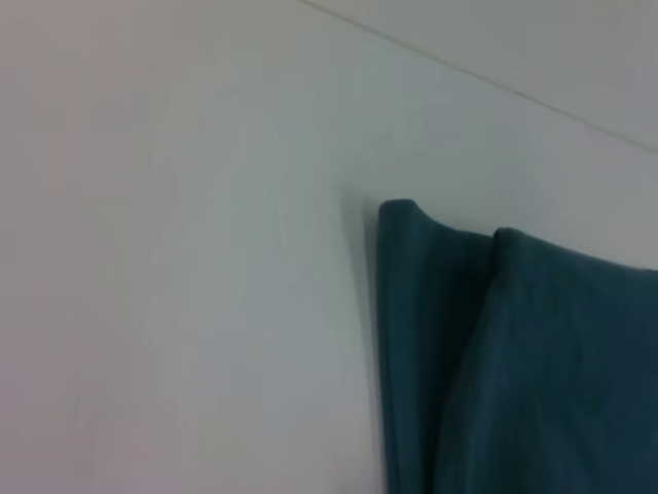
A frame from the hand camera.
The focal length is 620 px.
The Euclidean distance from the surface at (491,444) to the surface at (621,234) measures sixteen centimetres.
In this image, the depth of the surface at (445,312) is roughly twenty-four centimetres.
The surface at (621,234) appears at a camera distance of thirty-two centimetres.
